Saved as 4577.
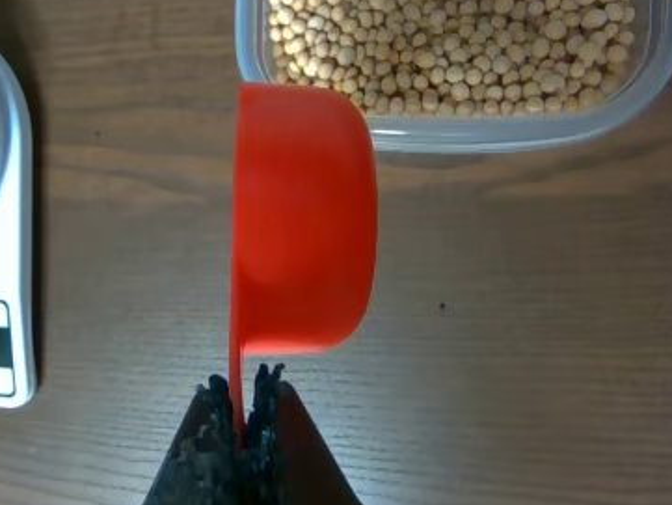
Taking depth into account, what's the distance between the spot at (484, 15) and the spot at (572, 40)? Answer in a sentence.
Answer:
The 3D distance between the spot at (484, 15) and the spot at (572, 40) comes to 3.4 centimeters.
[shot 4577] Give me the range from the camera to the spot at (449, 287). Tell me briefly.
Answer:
The depth of the spot at (449, 287) is 30.5 centimeters.
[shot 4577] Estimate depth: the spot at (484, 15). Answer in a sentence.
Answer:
Measured from the camera, the spot at (484, 15) is 25.2 centimeters away.
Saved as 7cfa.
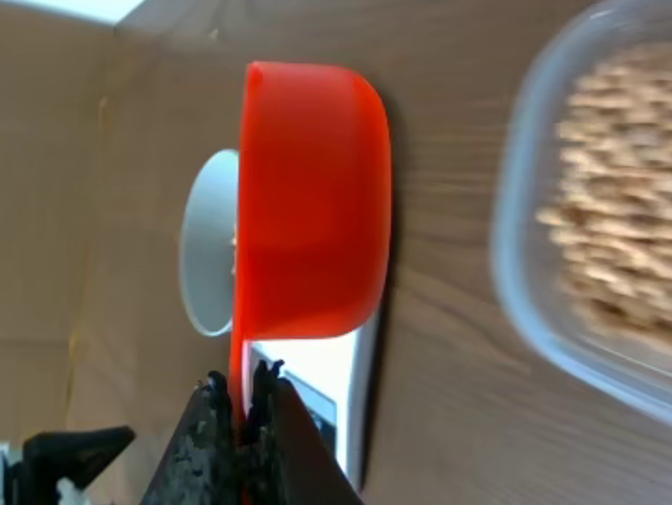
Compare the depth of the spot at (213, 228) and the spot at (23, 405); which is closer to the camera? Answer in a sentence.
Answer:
Between the spot at (213, 228) and the spot at (23, 405), the lens is nearest to the spot at (213, 228).
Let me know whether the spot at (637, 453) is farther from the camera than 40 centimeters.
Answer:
No
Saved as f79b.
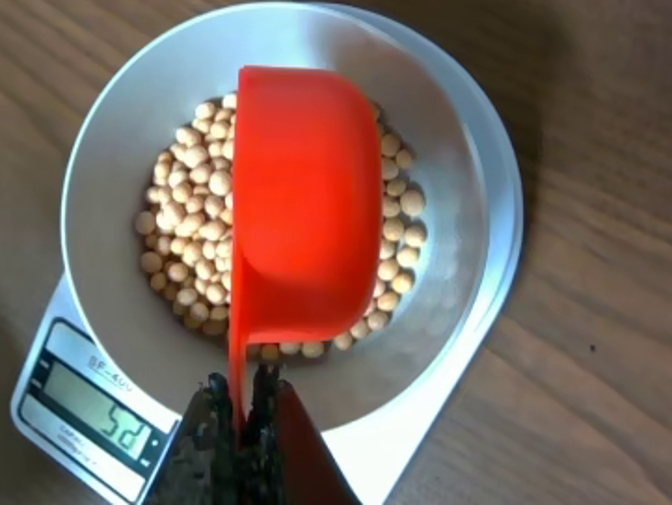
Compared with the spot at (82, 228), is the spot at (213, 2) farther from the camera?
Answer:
Yes
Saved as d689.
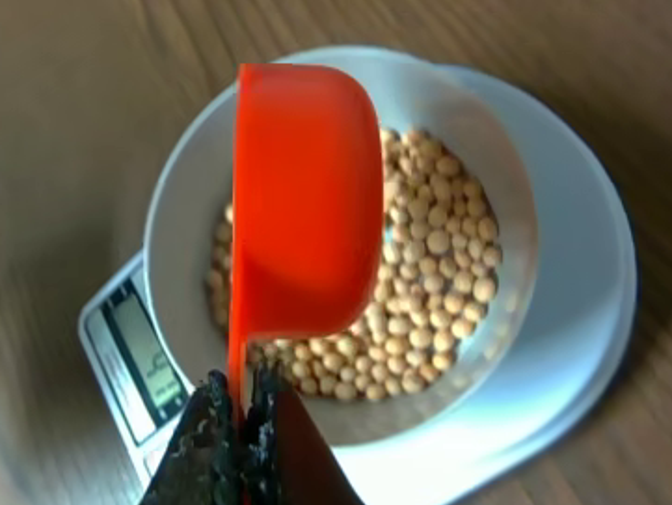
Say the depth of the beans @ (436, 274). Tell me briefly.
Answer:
The beans @ (436, 274) lie at roughly 20.2 centimeters from the camera.
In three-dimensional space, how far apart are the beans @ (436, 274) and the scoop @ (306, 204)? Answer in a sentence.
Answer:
The Euclidean distance from the beans @ (436, 274) to the scoop @ (306, 204) measures 11.4 centimeters.
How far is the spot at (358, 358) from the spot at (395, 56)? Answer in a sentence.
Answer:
The real-world distance between the spot at (358, 358) and the spot at (395, 56) is approximately 9.7 centimeters.
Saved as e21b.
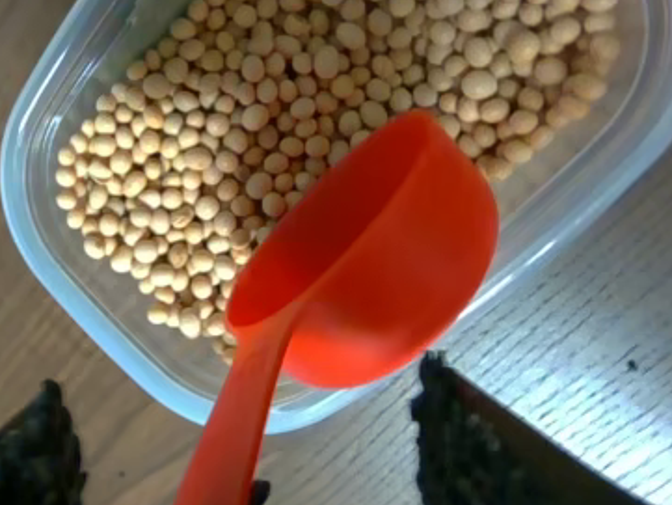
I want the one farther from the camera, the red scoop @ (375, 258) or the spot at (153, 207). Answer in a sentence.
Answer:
Of the red scoop @ (375, 258) and the spot at (153, 207), the one sitting further away is the spot at (153, 207).
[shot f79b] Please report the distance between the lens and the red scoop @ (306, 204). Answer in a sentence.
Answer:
Along the camera's viewing axis, the red scoop @ (306, 204) is 10.0 centimeters out.
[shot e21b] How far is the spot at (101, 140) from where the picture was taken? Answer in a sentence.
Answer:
The spot at (101, 140) has a depth from the camera of 15.8 centimeters.
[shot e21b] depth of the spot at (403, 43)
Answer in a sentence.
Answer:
The spot at (403, 43) lies at roughly 16.2 centimeters from the camera.
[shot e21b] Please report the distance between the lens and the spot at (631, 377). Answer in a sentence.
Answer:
The image puts the spot at (631, 377) at a depth of 22.0 centimeters.
